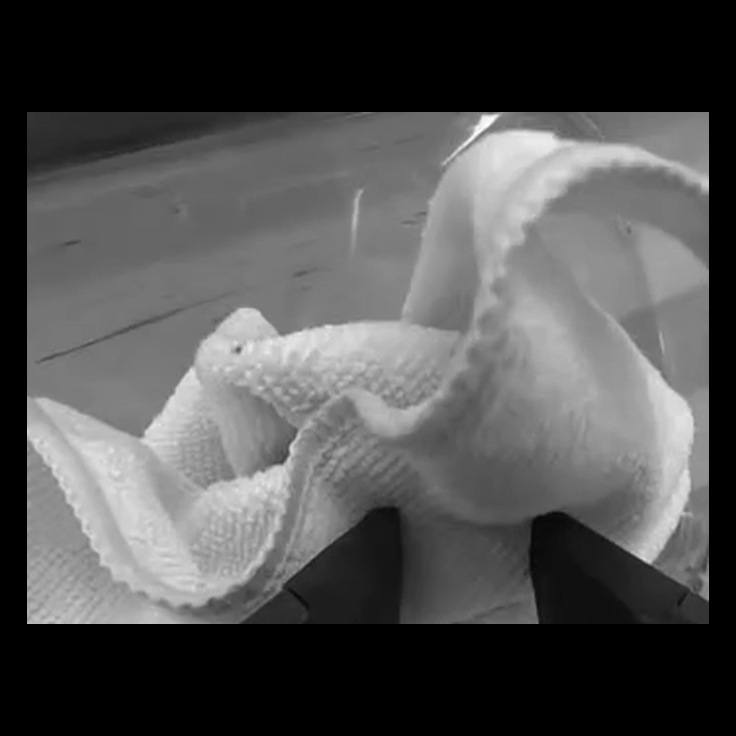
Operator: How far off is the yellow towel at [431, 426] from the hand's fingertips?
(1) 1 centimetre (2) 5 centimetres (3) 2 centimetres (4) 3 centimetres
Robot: (4) 3 centimetres
